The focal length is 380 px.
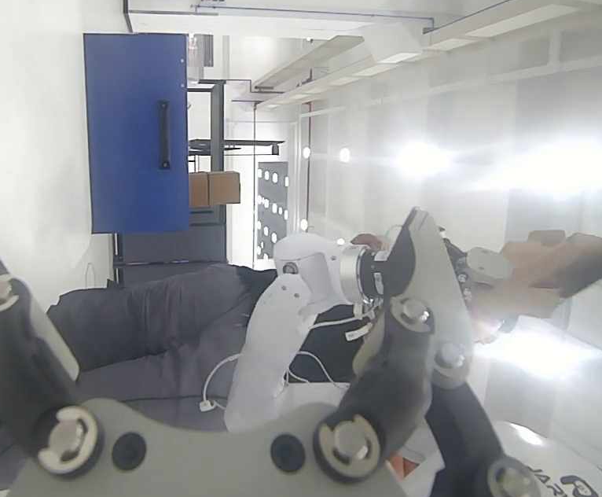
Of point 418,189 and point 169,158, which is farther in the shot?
point 418,189

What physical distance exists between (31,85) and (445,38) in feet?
20.680

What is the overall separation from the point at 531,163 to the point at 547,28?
1.626 meters

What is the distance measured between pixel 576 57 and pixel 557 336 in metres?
3.261

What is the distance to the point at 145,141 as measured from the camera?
0.675 m

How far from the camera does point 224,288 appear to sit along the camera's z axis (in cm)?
98.9

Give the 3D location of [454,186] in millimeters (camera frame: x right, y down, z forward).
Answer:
(2183, -906, 5927)

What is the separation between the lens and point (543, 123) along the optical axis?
5001 millimetres

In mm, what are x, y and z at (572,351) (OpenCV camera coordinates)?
(3071, 1162, 5095)

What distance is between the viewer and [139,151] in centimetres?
67.3

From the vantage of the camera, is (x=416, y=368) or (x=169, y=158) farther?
(x=169, y=158)

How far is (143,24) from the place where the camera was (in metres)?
5.280

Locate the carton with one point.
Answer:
(577, 257)

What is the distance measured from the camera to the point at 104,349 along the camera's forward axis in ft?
2.935

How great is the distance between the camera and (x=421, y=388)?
8.3cm

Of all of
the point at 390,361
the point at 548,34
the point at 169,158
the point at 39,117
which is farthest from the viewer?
the point at 548,34

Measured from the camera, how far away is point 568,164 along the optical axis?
4.867 metres

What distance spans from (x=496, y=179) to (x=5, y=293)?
610.8cm
